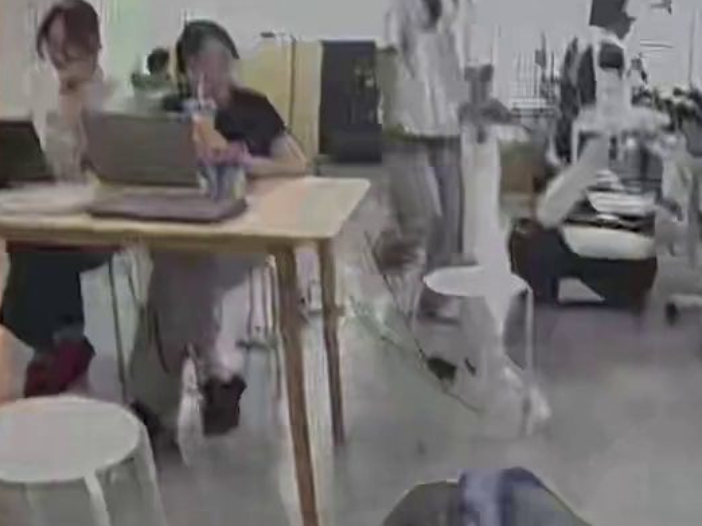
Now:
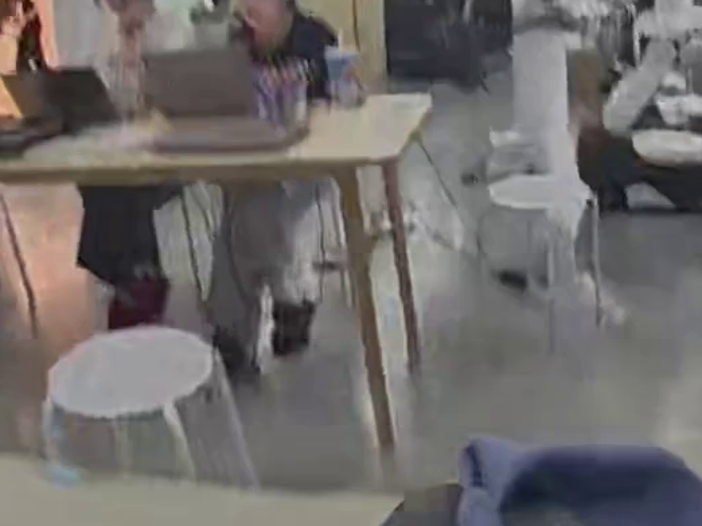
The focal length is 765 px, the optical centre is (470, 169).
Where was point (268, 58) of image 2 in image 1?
[208, 128]
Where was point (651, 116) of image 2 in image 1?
[584, 211]
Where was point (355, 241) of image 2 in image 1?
[287, 320]
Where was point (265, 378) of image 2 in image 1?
[186, 456]
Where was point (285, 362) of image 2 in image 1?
[210, 439]
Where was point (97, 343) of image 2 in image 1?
[18, 407]
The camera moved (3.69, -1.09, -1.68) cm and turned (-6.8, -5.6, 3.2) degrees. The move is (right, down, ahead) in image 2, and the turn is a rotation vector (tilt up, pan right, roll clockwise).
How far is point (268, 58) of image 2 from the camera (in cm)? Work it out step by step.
Match in image 1: (208, 128)
Lens distortion: too large to triangulate
Depth by eye ≈ 224.4 cm
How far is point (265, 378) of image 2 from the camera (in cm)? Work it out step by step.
Match in image 1: (186, 456)
Lens distortion: too large to triangulate
Depth by eye ≈ 215.4 cm
